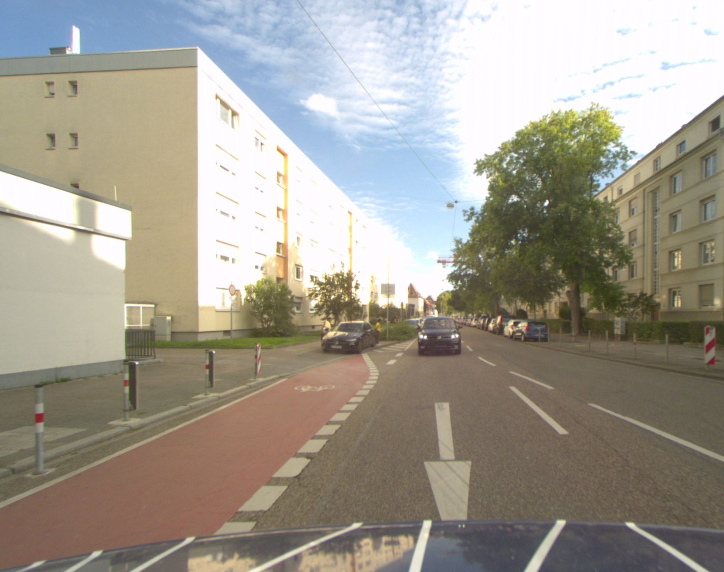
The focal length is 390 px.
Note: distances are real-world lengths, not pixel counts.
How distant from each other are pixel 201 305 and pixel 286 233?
39.8ft

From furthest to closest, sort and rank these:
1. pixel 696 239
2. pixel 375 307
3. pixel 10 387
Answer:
1. pixel 375 307
2. pixel 696 239
3. pixel 10 387

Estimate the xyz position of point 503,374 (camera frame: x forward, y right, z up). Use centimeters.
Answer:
(1094, 423, -260)

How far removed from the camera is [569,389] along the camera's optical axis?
26.9 feet

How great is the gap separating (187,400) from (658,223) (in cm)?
3738

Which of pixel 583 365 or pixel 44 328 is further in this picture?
pixel 583 365

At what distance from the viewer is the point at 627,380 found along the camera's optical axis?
9181mm

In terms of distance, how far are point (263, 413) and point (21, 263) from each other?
6.11 meters

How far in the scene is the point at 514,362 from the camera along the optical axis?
44.8 ft

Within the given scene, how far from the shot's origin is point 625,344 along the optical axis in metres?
19.5

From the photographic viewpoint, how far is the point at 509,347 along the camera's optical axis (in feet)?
66.4

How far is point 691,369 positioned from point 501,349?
10.1 meters

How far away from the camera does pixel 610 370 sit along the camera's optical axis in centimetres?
1116

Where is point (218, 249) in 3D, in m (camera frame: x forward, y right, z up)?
(25.08, -7.99, 1.99)

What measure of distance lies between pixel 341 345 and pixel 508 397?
1101 cm

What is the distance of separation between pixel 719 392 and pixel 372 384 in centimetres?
808

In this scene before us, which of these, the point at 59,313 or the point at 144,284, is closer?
the point at 59,313

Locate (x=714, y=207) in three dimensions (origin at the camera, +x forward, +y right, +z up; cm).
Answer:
(2392, 2420, 551)

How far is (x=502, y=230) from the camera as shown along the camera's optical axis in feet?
88.2

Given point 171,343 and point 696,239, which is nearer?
point 171,343

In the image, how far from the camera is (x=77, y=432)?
21.5 ft

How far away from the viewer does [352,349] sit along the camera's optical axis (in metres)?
18.0

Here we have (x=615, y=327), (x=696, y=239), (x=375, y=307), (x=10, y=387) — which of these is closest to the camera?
(x=10, y=387)
